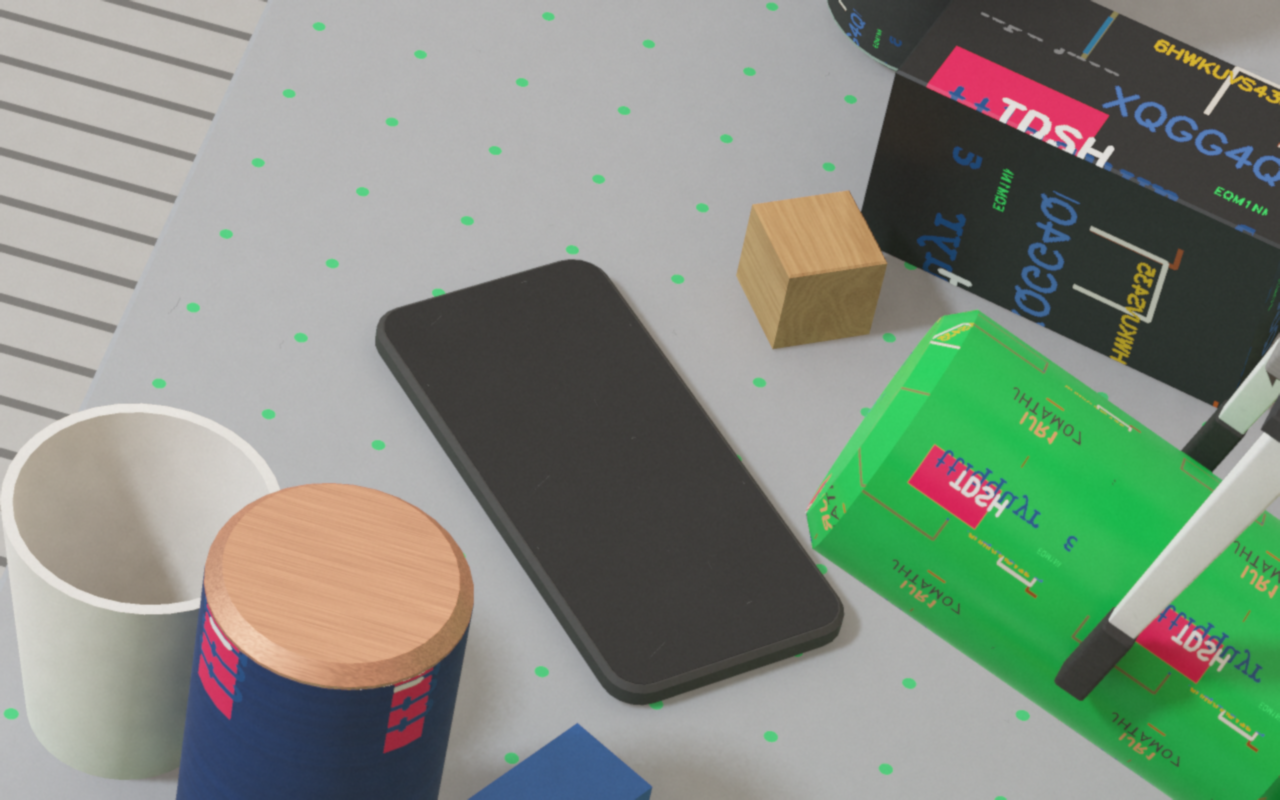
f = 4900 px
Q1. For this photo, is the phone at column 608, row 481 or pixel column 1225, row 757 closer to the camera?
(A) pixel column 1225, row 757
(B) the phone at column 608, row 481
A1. A

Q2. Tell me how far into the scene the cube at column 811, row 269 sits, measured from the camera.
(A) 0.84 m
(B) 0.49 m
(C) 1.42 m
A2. C

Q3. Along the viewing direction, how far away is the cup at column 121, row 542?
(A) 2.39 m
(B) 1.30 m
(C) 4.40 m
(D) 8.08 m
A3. B

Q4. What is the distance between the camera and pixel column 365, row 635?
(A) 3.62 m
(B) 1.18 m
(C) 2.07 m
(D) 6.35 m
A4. B

